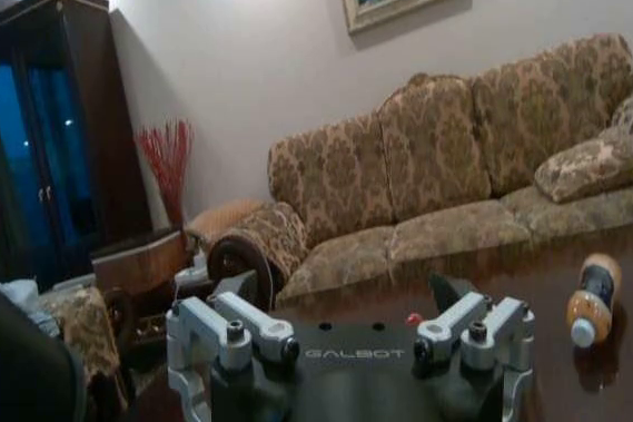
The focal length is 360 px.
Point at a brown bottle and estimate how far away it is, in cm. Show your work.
Pixel: (591, 301)
Opposite edges: (582, 349), (604, 254)
Size in pixels = sqrt((604 - 582)**2 + (349 - 254)**2) = 98 px
Physical size ~ 18.4 cm
Depth = focal length * physical size / size in pixels = 360 * 18.4 / 98 = 67.6 cm
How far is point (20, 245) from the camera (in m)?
2.64
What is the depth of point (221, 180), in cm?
269.6
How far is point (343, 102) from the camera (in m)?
2.47
